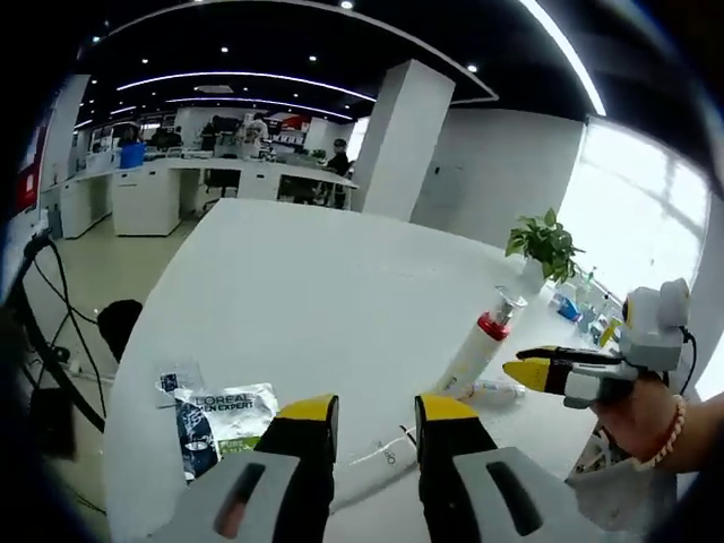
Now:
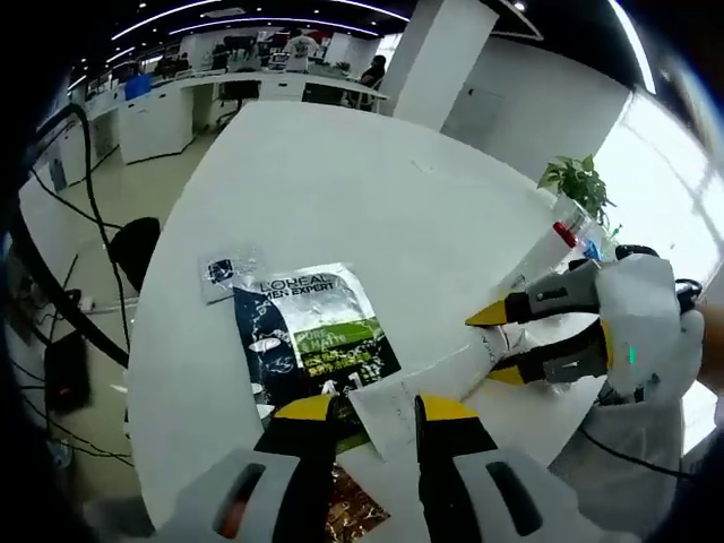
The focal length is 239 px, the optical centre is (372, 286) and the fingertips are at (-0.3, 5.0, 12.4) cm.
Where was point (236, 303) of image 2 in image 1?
[178, 411]
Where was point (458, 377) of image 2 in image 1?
[370, 476]
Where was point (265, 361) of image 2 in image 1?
[196, 458]
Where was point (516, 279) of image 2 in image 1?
[449, 380]
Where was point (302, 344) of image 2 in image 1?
[223, 450]
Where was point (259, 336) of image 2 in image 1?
[193, 439]
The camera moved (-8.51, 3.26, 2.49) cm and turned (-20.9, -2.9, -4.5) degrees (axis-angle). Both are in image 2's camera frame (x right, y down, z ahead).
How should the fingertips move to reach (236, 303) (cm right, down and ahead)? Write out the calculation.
Same point in image 1: (178, 411)
Lens distortion: too large to triangulate
Depth by eye: about 17.2 cm
Right of the camera: about -11.1 cm
Down from the camera: about 1.4 cm
From the fingertips = (right, down, depth) - fingertips = (-11.1, 1.4, 17.2) - (-0.3, 5.0, 12.4) = (-10.8, -3.6, 4.8) cm
Would closing now pinch that exact spot? no
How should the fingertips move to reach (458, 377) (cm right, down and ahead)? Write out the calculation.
Same point in image 1: (370, 476)
Lens distortion: too large to triangulate
Depth by eye: about 18.0 cm
Right of the camera: about 7.1 cm
Down from the camera: about 7.6 cm
From the fingertips = (right, down, depth) - fingertips = (7.1, 7.6, 18.0) - (-0.3, 5.0, 12.4) = (7.4, 2.6, 5.6) cm
Would closing now pinch that exact spot? no
